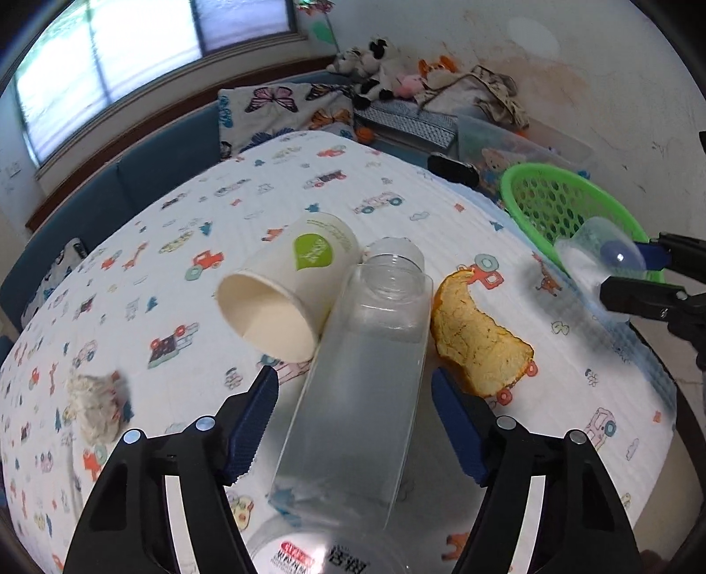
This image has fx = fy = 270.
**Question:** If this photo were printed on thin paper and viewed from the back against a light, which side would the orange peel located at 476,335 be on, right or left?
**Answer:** Left

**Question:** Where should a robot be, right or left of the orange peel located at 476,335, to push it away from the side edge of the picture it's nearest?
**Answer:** Right

